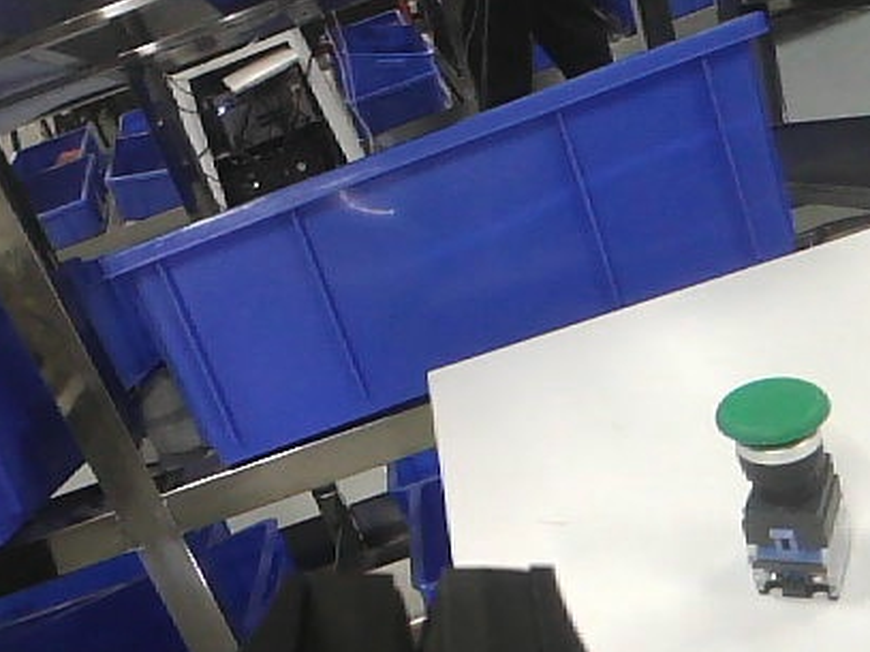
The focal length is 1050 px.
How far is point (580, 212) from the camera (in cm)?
71.5
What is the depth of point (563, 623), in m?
0.101
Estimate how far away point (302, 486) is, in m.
0.774
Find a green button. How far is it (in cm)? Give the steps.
Pixel: (770, 411)
Endpoints: (717, 411), (828, 411)
Apparent size = 828 − 717 = 111 px
Actual size ≈ 3.7 cm
Depth = focal length × actual size ÷ apparent size = 1050 × 3.7 ÷ 111 = 35.0 cm
